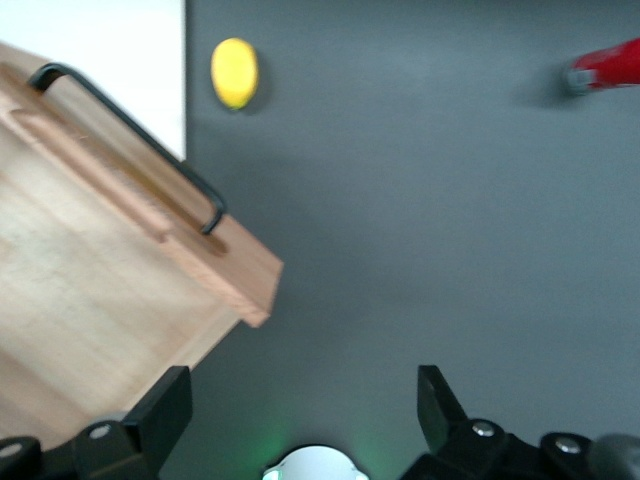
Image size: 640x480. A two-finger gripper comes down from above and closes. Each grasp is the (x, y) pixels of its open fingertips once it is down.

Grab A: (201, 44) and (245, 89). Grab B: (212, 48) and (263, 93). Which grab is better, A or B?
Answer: B

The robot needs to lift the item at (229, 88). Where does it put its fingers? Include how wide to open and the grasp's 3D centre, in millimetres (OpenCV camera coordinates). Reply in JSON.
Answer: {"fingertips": [[210, 74], [265, 77]], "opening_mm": 74, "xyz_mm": [-116, -220, 514]}

